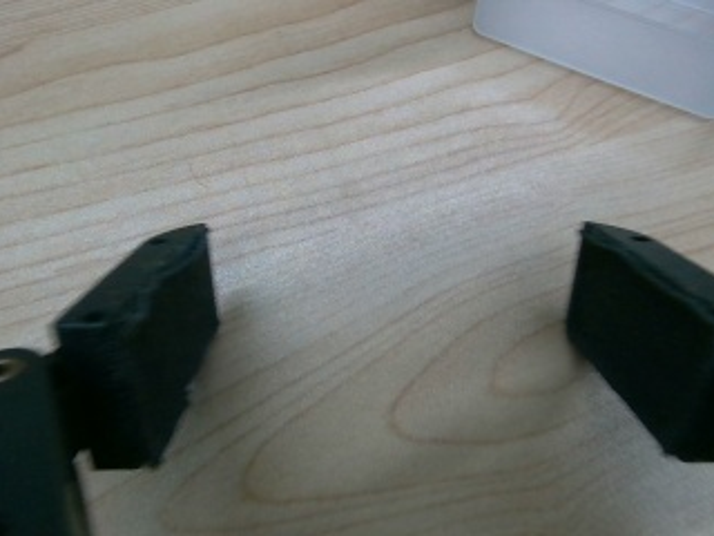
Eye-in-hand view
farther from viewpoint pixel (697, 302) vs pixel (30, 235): pixel (30, 235)
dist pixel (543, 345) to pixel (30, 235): 11.8 cm
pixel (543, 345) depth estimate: 10.3 cm
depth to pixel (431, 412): 9.7 cm
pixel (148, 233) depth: 11.3 cm
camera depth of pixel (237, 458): 9.3 cm
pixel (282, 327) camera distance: 10.4 cm
